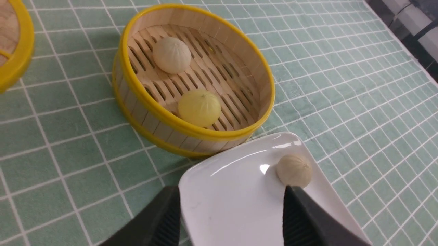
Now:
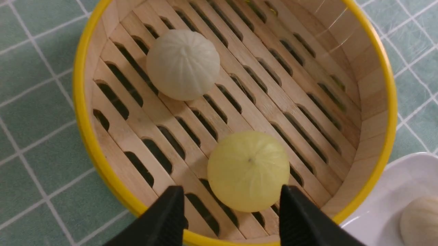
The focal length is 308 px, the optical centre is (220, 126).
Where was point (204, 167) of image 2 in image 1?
[174, 107]
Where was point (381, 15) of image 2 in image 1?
[276, 73]
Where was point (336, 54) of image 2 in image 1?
[250, 78]
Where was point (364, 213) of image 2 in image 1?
[258, 159]
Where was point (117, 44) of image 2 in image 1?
[135, 40]
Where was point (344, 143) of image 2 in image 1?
[249, 117]
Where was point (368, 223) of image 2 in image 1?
[259, 165]
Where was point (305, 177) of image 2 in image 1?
[227, 126]
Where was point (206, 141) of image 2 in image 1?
[177, 96]
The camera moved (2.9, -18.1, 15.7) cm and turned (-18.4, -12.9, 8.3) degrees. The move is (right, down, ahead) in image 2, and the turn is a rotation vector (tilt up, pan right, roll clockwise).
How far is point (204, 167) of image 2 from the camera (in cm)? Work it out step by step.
Match in image 1: (174, 107)
Lens distortion: small
With the camera's turn undone = (174, 107) rotated by (18.4, 12.9, -8.3) degrees = (233, 5)
Parallax in y = 5 - 167 = -162 px
Pixels from centre = 5 - 126 = -121 px
Depth = (focal length · move down - pixels from centre · move ahead) / parallax = (308 · (-18.1) - (-121) · 15.7) / (-162) = (-5574.8 - (-1899.7)) / (-162) = -3675.1 / (-162) = 22.7 cm
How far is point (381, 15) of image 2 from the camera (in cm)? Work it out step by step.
Match in image 1: (276, 73)
Lens distortion: small
With the camera's turn undone = (276, 73) rotated by (18.4, 12.9, -8.3) degrees = (347, -63)
Parallax in y = -63 - 15 = -78 px
Pixels from centre = -63 - 126 = -189 px
Depth = (focal length · move down - pixels from centre · move ahead) / parallax = (308 · (-18.1) - (-189) · 15.7) / (-78) = (-5574.8 - (-2967.3)) / (-78) = -2607.5 / (-78) = 33.4 cm
